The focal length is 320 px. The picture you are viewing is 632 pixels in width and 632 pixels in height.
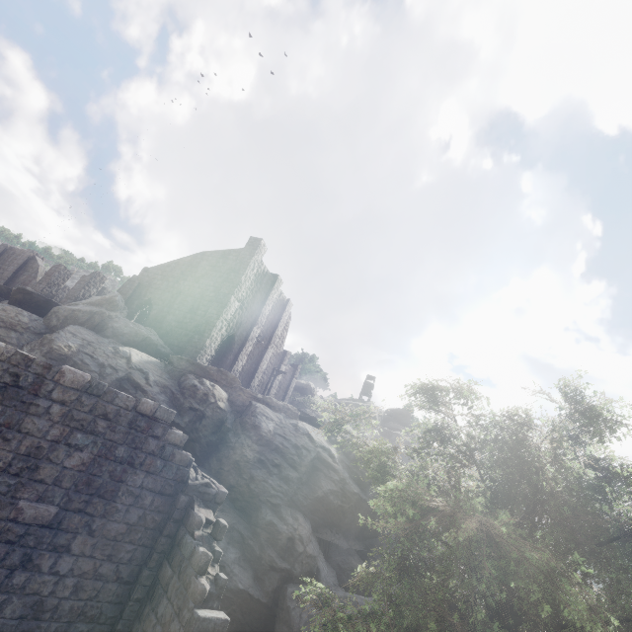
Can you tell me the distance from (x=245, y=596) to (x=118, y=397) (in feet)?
33.0

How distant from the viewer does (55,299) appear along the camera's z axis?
133ft

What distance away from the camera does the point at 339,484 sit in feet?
56.0

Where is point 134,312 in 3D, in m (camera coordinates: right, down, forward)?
(-15.44, -0.29, 26.92)

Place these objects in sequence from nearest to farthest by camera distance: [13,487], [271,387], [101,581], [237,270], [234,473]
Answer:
[13,487] < [101,581] < [234,473] < [237,270] < [271,387]

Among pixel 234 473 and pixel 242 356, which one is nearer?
pixel 234 473

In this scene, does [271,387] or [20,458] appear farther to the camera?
[271,387]

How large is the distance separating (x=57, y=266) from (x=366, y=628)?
126ft

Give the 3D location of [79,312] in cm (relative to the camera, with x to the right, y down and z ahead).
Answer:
(-1375, -20, 1838)

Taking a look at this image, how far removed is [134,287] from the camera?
27.6 meters

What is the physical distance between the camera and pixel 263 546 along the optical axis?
547 inches

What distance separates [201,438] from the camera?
16484mm

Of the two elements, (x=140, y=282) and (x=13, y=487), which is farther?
(x=140, y=282)

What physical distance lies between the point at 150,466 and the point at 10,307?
14957 millimetres

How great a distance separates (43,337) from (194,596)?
15.0 metres

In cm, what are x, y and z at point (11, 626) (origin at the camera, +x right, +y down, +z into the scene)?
(-656, 669, 680)

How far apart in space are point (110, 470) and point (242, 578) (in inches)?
324

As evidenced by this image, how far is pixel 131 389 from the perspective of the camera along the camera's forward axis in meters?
15.8

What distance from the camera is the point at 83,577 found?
7.70 meters

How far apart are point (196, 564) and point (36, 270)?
3698cm

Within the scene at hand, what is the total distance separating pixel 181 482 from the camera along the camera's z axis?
30.8 ft

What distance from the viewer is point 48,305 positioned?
20562mm

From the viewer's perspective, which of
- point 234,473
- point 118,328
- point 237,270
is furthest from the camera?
point 237,270
